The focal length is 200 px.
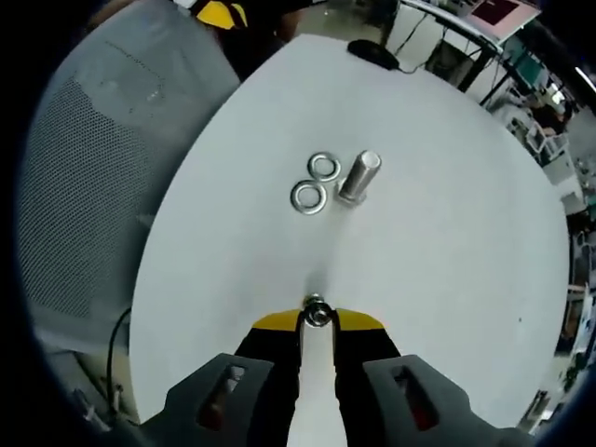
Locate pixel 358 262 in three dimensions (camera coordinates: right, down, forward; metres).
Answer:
(0.045, 0.038, 0.182)

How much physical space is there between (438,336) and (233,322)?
0.223 m

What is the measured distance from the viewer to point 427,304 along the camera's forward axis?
17.4 cm

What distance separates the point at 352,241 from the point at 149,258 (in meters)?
0.226

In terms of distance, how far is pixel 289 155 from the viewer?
20.7 centimetres

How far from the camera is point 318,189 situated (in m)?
0.197

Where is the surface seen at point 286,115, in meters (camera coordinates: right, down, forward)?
(-0.032, -0.135, 0.223)

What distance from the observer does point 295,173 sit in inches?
7.93

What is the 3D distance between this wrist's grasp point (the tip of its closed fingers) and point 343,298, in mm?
50

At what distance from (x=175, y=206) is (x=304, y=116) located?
0.189 m

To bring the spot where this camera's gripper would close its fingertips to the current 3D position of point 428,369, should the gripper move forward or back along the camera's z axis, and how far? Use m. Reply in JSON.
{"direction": "back", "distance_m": 0.083}

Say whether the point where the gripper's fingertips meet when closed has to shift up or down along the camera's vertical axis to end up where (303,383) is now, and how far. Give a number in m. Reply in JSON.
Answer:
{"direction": "down", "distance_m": 0.103}

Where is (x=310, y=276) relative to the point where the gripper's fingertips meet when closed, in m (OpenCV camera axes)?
(-0.012, -0.006, 0.048)

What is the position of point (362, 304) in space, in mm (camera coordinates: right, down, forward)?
(48, 77, 172)

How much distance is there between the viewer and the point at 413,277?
181 mm

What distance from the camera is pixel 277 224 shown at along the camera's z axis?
18.6 cm

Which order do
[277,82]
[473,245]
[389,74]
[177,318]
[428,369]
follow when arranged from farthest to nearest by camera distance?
1. [389,74]
2. [277,82]
3. [473,245]
4. [177,318]
5. [428,369]

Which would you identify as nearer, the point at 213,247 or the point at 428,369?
the point at 428,369

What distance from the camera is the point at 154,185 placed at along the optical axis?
0.196 metres

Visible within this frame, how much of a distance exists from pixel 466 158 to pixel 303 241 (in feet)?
0.943

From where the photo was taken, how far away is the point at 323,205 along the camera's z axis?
193 mm

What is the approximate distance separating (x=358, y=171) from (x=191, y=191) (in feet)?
0.576

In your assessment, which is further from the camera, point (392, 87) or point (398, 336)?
point (392, 87)

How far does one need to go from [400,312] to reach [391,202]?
11.7 centimetres

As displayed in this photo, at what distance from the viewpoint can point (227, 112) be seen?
0.222 m

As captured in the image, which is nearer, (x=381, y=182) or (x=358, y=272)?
(x=358, y=272)

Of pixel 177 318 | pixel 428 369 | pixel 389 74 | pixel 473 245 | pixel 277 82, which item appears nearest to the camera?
pixel 428 369
